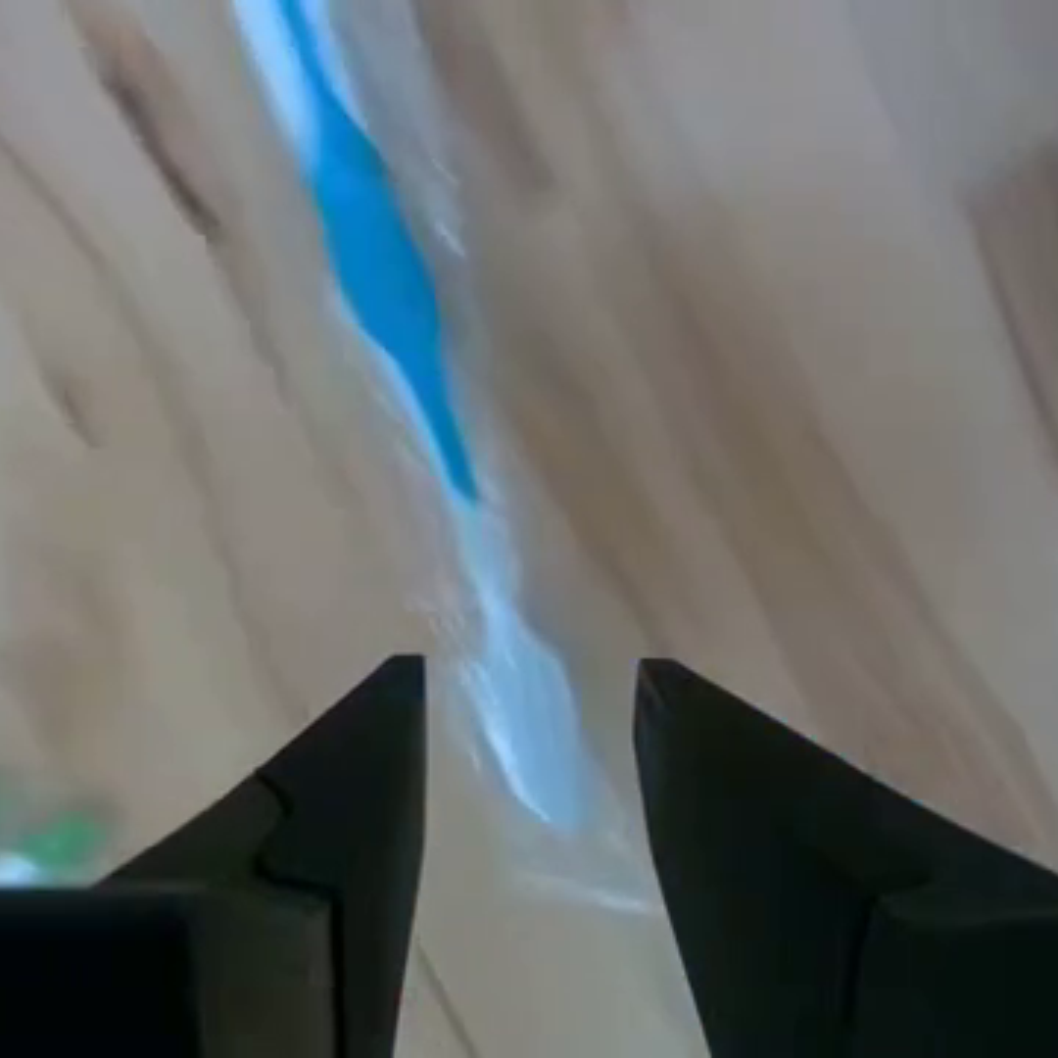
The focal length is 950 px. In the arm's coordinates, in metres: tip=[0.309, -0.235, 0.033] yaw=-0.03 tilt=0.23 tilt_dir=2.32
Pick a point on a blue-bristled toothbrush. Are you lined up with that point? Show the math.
Blue-bristled toothbrush: pixel (515, 674)
Where the gripper would land: (554, 597)
Gap right in the image ≈ -0.006 m
Gap up in the image ≈ -0.013 m
Image right, in the arm's axes = (cos(yaw), sin(yaw)) = (cos(-0.03), sin(-0.03)) = (1.000, -0.030)
Image up, in the arm's axes = (-sin(yaw), cos(yaw)) = (0.030, 1.000)
Move = gap right × image right + gap up × image up = -0.006 × (1.000, -0.030) + (-0.013) × (0.030, 1.000) = (-0.006, -0.013) m
New position = tip + move = (0.309, -0.235) + (-0.006, -0.013) = (0.303, -0.248) m
Length of the move = √((-0.006)² + (-0.013)²) = 0.014 m
Lined up (within 0.02 m)? 0.014 < 0.02, so yes
